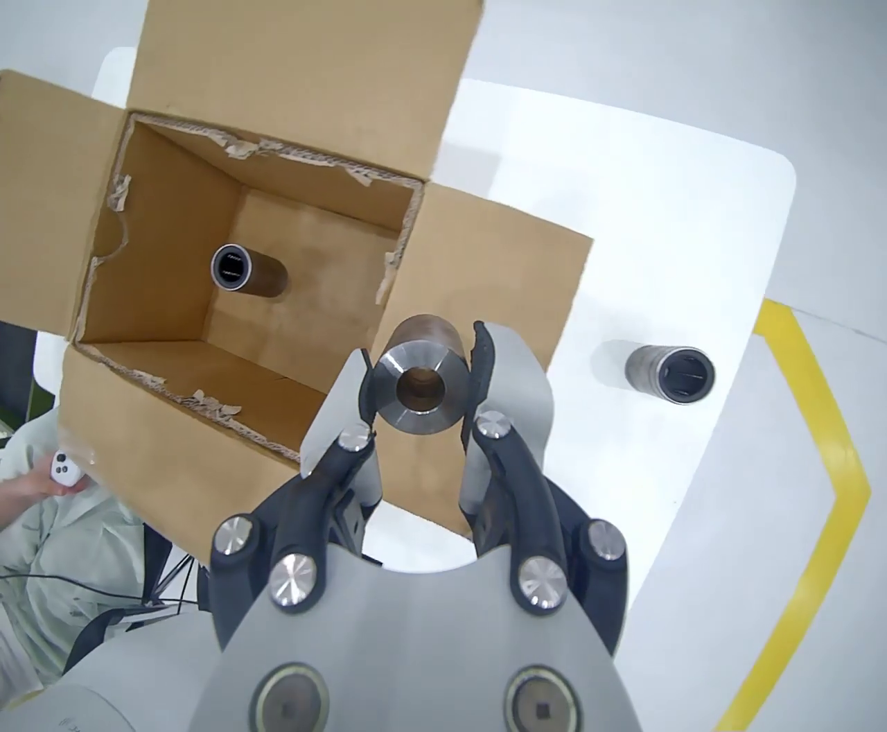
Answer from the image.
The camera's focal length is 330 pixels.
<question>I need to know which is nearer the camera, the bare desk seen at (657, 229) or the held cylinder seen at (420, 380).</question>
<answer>The held cylinder.</answer>
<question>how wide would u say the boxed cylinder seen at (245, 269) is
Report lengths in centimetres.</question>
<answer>4.8 centimetres.</answer>
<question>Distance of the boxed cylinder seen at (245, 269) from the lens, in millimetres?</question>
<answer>350 millimetres.</answer>
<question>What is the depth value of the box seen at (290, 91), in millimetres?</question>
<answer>234 millimetres.</answer>
